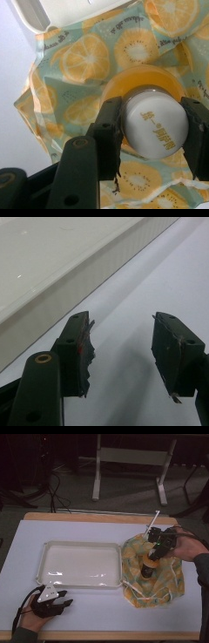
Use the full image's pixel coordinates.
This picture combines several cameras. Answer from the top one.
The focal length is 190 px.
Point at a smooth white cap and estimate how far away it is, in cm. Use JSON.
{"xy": [155, 126], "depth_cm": 8.8}
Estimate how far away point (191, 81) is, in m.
0.226
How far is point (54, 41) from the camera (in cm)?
18.0
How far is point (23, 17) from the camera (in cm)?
19.0
